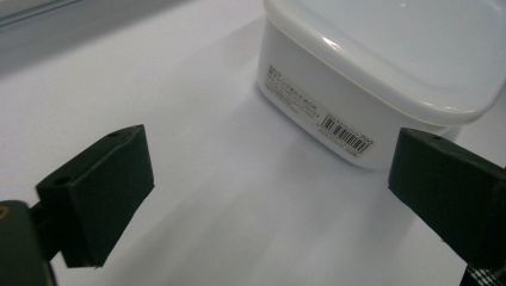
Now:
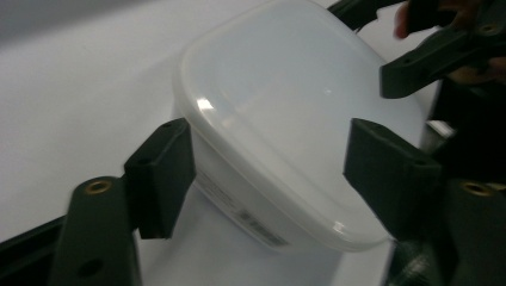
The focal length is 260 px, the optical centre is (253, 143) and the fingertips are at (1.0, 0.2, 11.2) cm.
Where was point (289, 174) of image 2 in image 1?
[376, 61]
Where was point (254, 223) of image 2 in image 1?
[338, 128]
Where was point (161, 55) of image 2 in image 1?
[249, 19]
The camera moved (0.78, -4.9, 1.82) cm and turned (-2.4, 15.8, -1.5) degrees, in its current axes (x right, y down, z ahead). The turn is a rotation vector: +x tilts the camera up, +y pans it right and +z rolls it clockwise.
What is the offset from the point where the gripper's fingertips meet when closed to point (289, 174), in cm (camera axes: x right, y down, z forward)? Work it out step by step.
Match in image 1: (376, 61)
Lens distortion: small
With the camera's turn undone = (376, 61) rotated by (2.4, -15.8, 1.5) degrees = (300, 59)
Shift in y = 59 - 174 = -115 px
Pixels from centre = 59 - 143 = -84 px
Depth = (focal length * move down - pixels from centre * move ahead) / shift = (260 * (-4.9) - (-84) * 1.82) / (-115) = (-1274 - (-152.88)) / (-115) = -1121.12 / (-115) = 9.7 cm
Right of the camera = (x - centre x) * depth / focal length = (289 - 253) * 9.7 / 260 = 1.3 cm
Down from the camera = (y - centre y) * depth / focal length = (174 - 143) * 9.7 / 260 = 1.2 cm
Offset = (right, down, depth) - fingertips = (1.3, 1.2, 9.7) - (1.0, 0.2, 11.2) = (0.3, 1.0, -1.5) cm
Between the fingers? yes
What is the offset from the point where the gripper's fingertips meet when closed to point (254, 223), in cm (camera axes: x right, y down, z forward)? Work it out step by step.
Match in image 1: (338, 128)
Lens distortion: small
With the camera's turn undone = (338, 128) rotated by (2.4, -15.8, 1.5) degrees = (264, 119)
Shift in y = 119 - 223 = -104 px
Pixels from centre = 119 - 143 = -24 px
Depth = (focal length * move down - pixels from centre * move ahead) / shift = (260 * (-4.9) - (-24) * 1.82) / (-104) = (-1274 - (-43.68)) / (-104) = -1230.32 / (-104) = 11.8 cm
Right of the camera = (x - centre x) * depth / focal length = (254 - 253) * 11.8 / 260 = 0.0 cm
Down from the camera = (y - centre y) * depth / focal length = (223 - 143) * 11.8 / 260 = 3.6 cm
Offset = (right, down, depth) - fingertips = (0.0, 3.6, 11.8) - (1.0, 0.2, 11.2) = (-1.0, 3.4, 0.6) cm
Between the fingers? no
